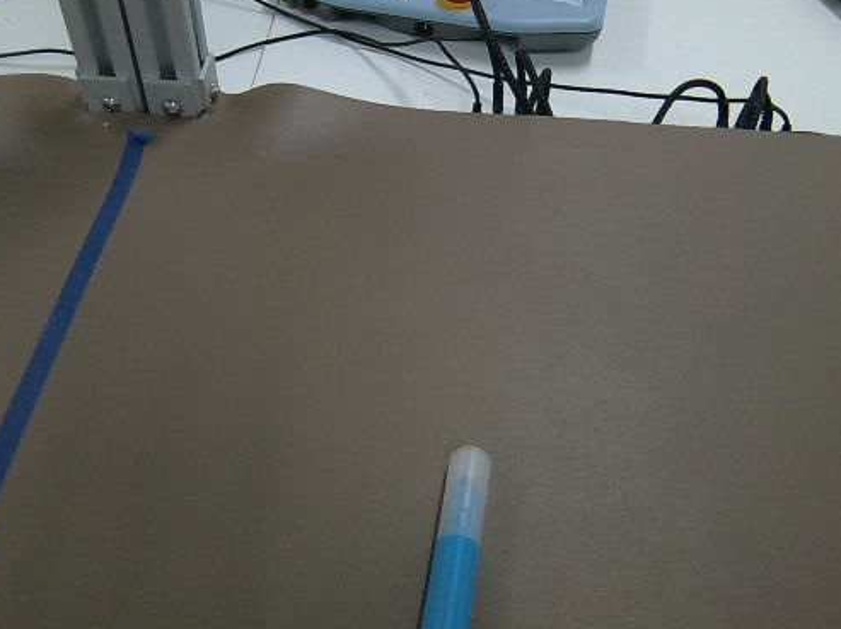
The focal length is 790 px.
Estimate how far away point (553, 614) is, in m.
0.267
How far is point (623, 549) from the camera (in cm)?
28.4
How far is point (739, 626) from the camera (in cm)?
26.7
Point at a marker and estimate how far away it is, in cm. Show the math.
Location: (452, 582)
Endpoints: (429, 569), (477, 577)
Size in pixels = √((477 − 429)² + (577 − 569)²) = 49 px
Actual size ≈ 1.6 cm
Depth = focal length × actual size ÷ size in pixels = 790 × 1.6 ÷ 49 = 25.8 cm
